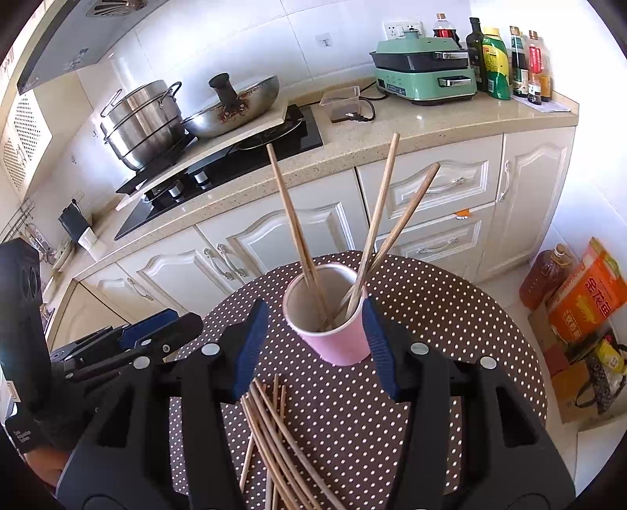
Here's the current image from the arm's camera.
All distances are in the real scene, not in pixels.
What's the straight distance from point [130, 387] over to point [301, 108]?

90.9 centimetres

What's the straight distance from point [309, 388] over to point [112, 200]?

146.4 centimetres

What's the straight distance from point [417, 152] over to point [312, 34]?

65.3 centimetres

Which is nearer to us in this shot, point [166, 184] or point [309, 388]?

point [309, 388]

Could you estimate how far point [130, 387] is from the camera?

5.1 centimetres

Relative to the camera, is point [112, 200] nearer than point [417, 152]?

no

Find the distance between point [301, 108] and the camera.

78.6 centimetres

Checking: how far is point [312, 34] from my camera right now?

65.1 centimetres

